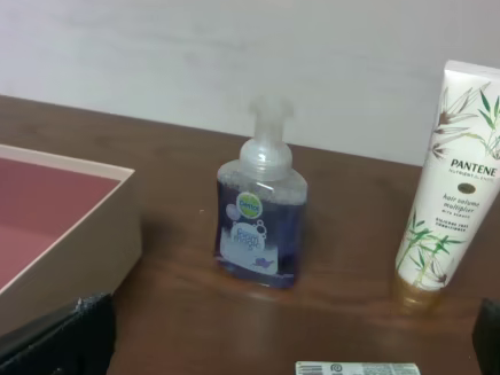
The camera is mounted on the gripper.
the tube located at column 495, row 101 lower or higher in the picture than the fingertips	higher
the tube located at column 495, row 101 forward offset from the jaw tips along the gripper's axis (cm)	17.9
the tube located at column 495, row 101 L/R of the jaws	right
